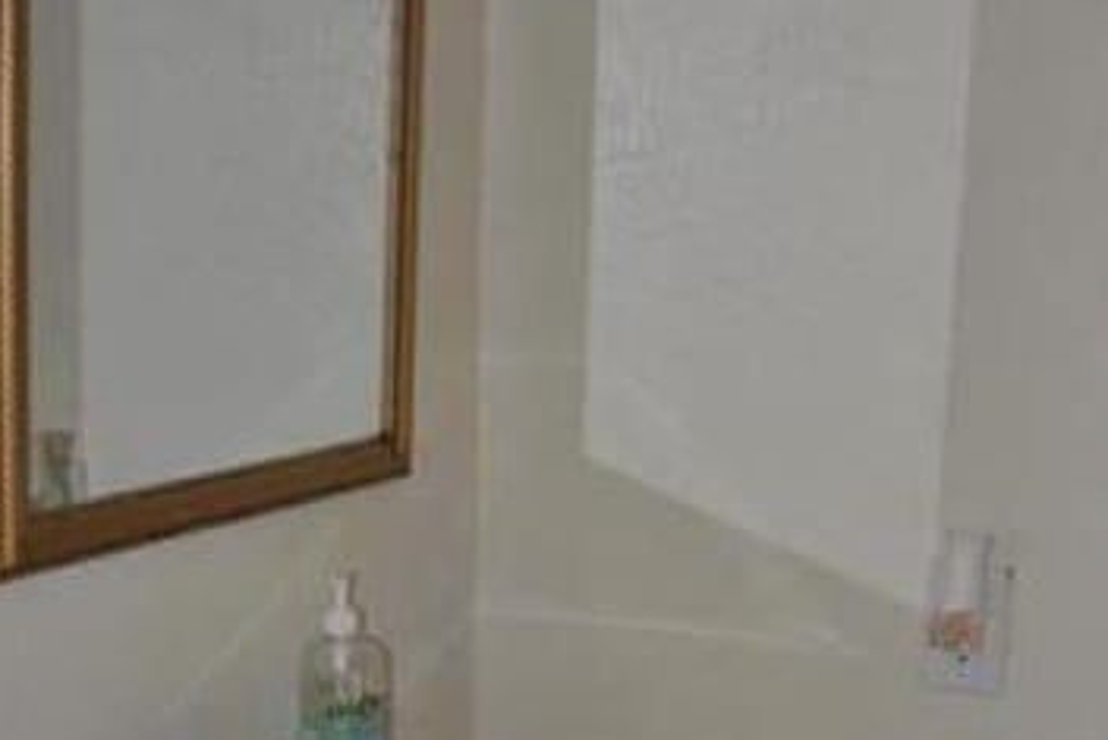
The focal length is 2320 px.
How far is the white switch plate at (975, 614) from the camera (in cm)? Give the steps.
Edges: (976, 534), (962, 690)
Actual size ≈ 15.0 cm
Apparent size = √((976 - 962)² + (690 - 534)²) = 157 px
Depth = focal length × actual size / apparent size = 2320 × 15.0 / 157 = 221.7 cm
